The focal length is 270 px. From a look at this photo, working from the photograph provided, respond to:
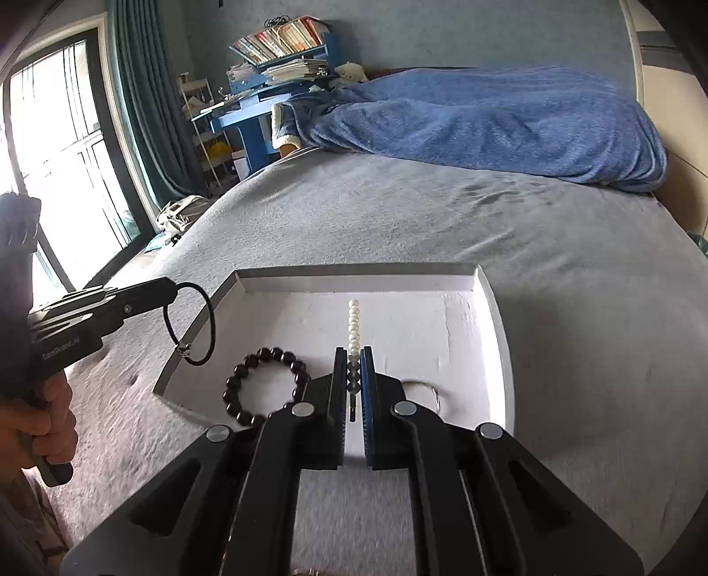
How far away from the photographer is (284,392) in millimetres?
221

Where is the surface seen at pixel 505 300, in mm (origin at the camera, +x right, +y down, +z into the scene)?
(168, 10, 264)

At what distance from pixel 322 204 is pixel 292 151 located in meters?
0.53

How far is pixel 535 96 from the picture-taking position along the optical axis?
54.9cm

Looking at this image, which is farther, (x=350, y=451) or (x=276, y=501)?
(x=350, y=451)

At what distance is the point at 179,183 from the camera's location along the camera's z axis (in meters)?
1.56

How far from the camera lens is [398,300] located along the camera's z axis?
28.4cm

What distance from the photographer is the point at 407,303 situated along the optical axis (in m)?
0.28

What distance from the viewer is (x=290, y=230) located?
46.4 cm

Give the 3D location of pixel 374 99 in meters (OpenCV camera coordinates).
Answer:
(0.098, -0.782, 0.914)

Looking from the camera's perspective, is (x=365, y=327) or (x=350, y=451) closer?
(x=350, y=451)

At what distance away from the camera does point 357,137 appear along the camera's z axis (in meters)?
0.80

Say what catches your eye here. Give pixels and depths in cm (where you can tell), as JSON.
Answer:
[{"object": "dark wooden bead bracelet", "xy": [261, 386]}, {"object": "shallow white box", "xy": [496, 310], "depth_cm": 20.8}, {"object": "white pearl bracelet", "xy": [354, 324]}, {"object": "black cord bracelet", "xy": [199, 328]}, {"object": "silver bangle", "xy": [424, 388]}]

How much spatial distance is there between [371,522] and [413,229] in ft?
1.23

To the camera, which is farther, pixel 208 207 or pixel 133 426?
pixel 208 207

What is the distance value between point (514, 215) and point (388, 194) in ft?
0.82

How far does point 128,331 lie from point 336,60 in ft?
5.40

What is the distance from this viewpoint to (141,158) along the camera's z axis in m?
1.25
